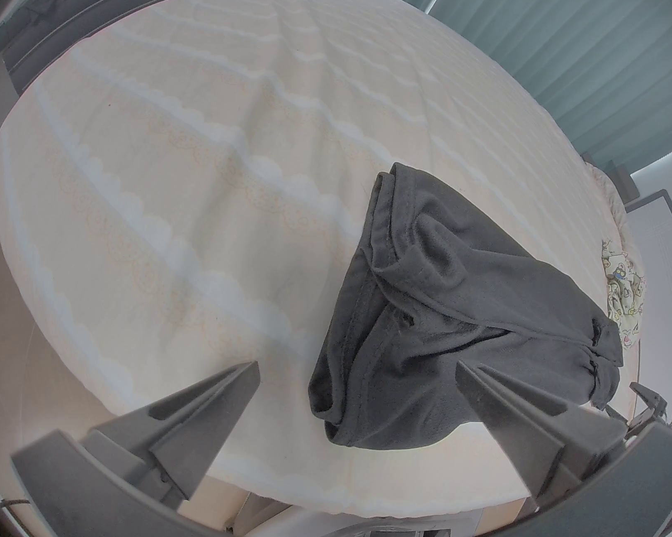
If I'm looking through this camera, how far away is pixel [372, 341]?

Around 10.4 cm.

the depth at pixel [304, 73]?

Around 16.5 cm.

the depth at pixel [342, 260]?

Around 12.7 cm.

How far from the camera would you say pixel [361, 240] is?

Around 13.1 cm.

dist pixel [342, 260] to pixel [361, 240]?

Around 1.8 cm.

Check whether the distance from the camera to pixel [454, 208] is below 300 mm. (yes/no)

Yes.

